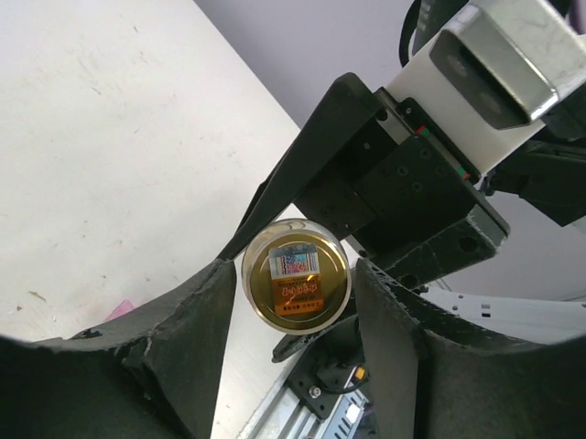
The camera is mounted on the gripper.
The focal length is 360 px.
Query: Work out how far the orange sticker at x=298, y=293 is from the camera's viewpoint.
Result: 0.13 m.
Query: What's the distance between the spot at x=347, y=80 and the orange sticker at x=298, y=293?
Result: 0.09 m.
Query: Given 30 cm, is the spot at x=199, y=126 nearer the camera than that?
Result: No.
